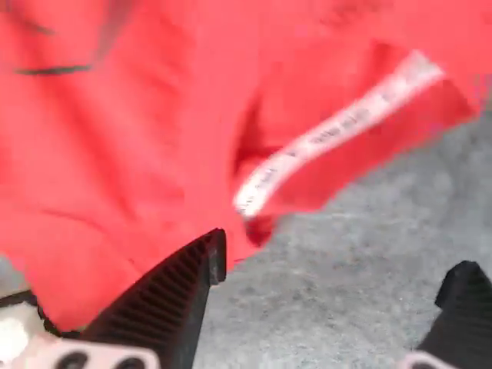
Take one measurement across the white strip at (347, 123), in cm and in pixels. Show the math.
Physical span ≈ 10.4 cm
Opposite edges: (235, 206), (430, 62)
Span in pixels = √((430 − 235)² + (206 − 62)²) = 242 px
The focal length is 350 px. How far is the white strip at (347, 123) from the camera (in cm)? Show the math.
Depth = focal length × physical span ÷ span in pixels = 350 × 10.4 ÷ 242 = 15.0 cm
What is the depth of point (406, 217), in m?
0.169
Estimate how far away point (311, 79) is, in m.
0.142
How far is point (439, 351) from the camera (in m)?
0.074
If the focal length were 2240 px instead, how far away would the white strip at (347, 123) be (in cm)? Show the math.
Depth = focal length × physical span ÷ span in pixels = 2240 × 10.4 ÷ 242 = 96.3 cm
